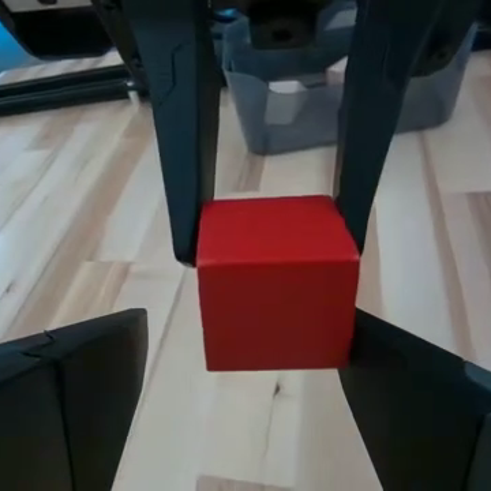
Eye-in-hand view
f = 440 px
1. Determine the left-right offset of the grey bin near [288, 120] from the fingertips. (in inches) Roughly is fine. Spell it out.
Three inches right
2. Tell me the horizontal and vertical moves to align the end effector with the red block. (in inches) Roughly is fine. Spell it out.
Zero inches right; one inch up
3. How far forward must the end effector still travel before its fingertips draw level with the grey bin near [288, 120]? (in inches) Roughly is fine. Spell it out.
Twelve inches
